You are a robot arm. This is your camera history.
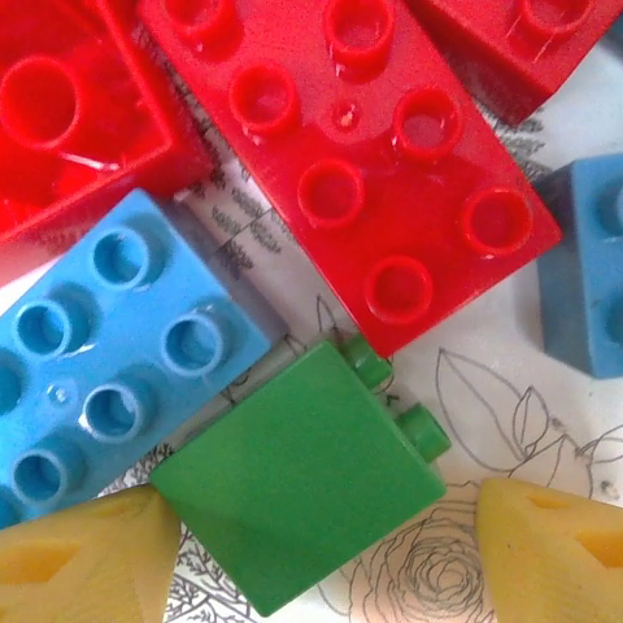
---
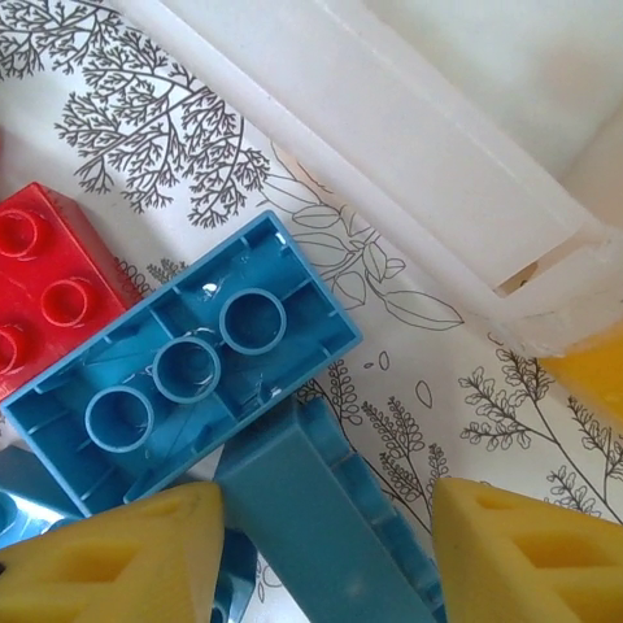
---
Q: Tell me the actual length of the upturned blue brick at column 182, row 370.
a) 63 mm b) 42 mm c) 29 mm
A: a
